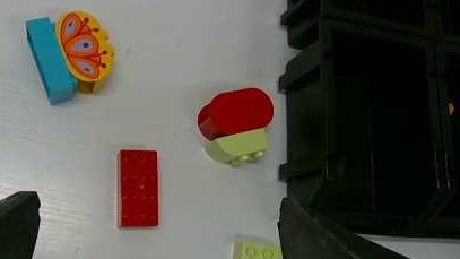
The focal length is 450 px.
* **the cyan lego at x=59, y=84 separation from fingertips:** 0.23 meters
